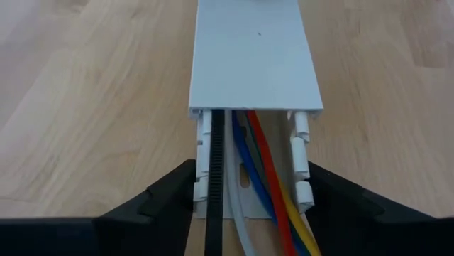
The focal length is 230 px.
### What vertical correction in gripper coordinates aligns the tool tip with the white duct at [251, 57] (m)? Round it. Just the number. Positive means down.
-0.05

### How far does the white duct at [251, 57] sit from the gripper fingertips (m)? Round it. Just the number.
0.05

